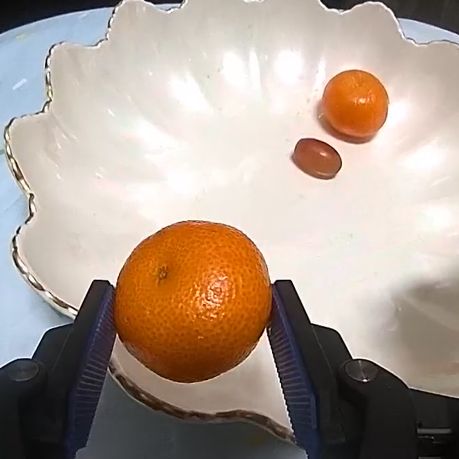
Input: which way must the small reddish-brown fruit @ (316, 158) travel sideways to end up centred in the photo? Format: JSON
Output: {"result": "left"}
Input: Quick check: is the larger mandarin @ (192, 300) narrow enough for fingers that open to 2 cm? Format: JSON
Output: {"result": false}
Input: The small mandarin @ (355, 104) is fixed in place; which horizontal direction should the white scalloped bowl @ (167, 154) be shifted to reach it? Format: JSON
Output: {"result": "right"}
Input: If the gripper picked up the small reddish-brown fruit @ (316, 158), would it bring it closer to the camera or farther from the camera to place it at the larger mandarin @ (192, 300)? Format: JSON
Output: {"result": "closer"}
